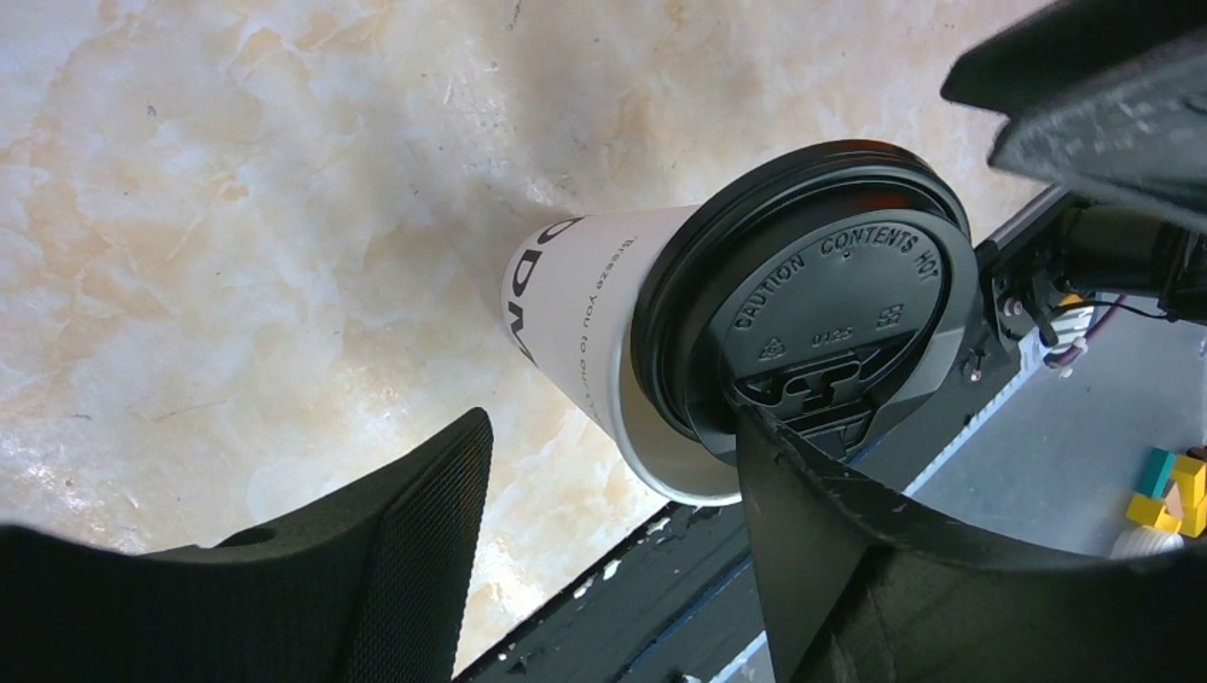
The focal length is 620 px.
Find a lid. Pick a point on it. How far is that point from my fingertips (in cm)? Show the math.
Where the fingertips would meet: pixel (613, 421), depth ≈ 14.9 cm
Lid: pixel (806, 298), depth ≈ 13.8 cm
Ahead = object depth - fingertip depth = 13.8 - 14.9 = -1.1 cm
Right of the fingertips ≈ 4.3 cm
Down from the fingertips ≈ -2.9 cm
Distance = √(ahead² + right² + down²) = √((-1.1)² + 4.3² + (-2.9)²) = 5.3 cm
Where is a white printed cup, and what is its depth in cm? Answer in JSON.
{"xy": [580, 263], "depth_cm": 18.5}
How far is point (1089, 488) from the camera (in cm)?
57.7
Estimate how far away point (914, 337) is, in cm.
15.7
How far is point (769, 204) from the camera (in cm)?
12.8
